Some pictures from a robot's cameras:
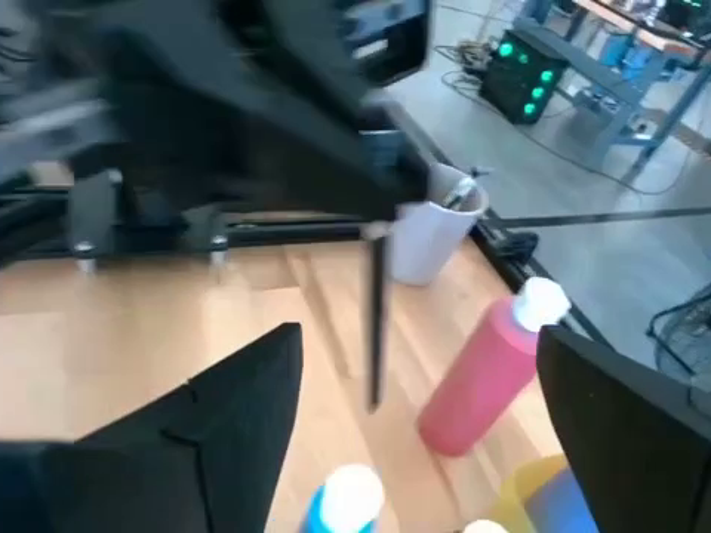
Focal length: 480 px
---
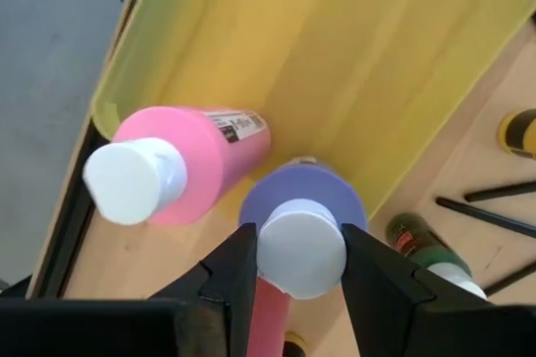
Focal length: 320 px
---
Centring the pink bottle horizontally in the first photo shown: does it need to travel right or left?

Left.

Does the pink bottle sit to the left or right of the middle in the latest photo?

Left.

